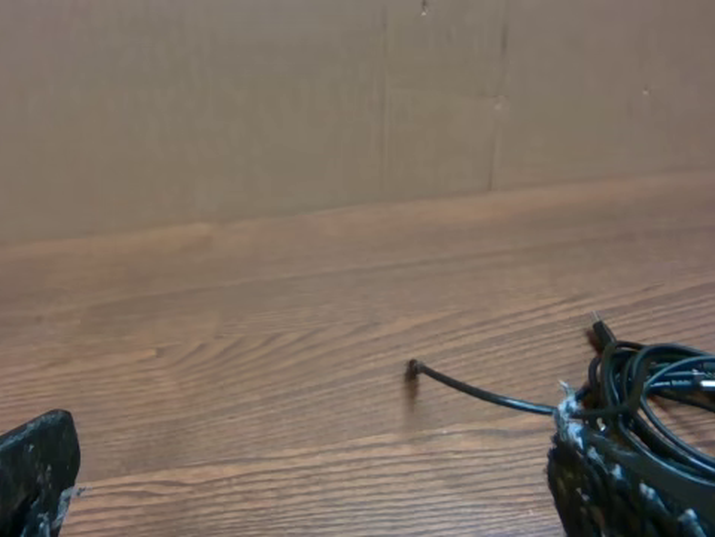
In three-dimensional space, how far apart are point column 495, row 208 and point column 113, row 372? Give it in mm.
464 mm
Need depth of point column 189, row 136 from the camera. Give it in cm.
55.6 cm
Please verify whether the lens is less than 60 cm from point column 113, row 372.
yes
